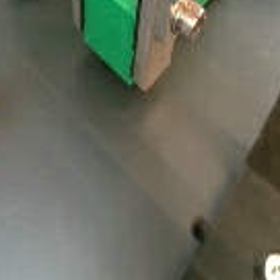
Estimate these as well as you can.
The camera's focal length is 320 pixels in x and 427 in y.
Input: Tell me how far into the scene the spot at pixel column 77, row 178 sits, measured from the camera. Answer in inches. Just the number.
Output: 5.1
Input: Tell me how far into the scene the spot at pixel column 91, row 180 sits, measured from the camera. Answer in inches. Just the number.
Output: 5.1
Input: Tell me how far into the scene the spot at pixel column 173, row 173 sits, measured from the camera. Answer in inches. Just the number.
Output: 5.3
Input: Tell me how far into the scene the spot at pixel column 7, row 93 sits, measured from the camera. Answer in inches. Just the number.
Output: 5.6
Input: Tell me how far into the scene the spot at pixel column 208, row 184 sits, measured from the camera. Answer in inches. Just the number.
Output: 5.3
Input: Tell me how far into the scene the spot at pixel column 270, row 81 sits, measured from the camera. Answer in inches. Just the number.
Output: 6.4
